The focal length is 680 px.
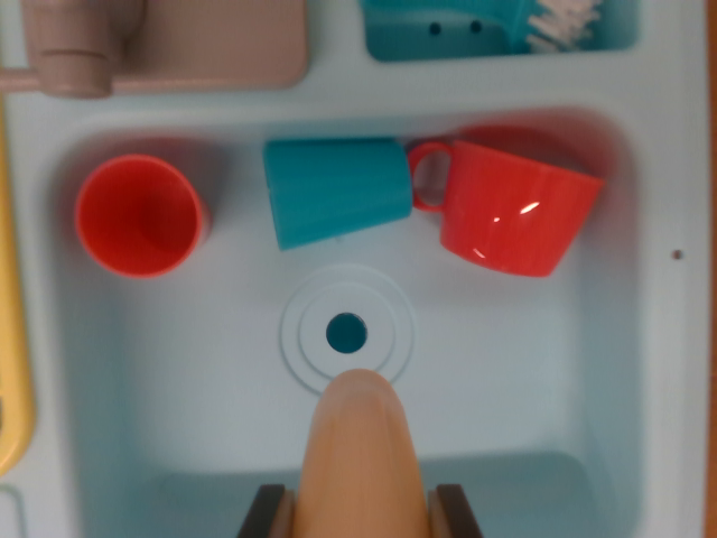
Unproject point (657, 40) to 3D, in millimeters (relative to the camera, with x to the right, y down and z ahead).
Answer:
(98, -79, 231)

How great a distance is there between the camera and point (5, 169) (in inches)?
8.53

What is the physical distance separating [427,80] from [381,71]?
0.016 metres

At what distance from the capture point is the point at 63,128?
0.219 m

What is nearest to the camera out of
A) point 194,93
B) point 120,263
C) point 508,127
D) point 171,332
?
point 194,93

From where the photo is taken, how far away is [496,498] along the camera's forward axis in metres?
0.296

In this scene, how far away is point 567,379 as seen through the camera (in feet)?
0.971

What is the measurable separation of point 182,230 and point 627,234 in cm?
17.3

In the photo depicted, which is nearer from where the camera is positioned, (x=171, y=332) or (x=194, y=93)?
(x=194, y=93)

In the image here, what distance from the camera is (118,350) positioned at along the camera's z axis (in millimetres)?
276

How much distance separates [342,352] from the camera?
0.977 feet

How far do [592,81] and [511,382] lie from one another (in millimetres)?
133

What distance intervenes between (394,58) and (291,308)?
4.35 inches

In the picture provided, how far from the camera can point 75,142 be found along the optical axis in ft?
0.731

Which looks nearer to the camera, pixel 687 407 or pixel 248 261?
pixel 687 407

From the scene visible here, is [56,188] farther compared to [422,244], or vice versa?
[422,244]

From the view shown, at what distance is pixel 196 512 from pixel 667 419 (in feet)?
0.626

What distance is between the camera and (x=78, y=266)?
0.244m

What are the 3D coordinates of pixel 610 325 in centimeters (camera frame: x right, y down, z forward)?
(9.5, 1.9, 26.5)

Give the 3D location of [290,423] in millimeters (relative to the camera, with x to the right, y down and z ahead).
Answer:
(-32, 64, 298)

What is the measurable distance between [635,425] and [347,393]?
5.70 inches

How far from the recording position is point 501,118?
0.247 metres

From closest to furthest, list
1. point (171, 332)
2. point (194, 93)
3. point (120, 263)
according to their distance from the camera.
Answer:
point (194, 93) → point (120, 263) → point (171, 332)
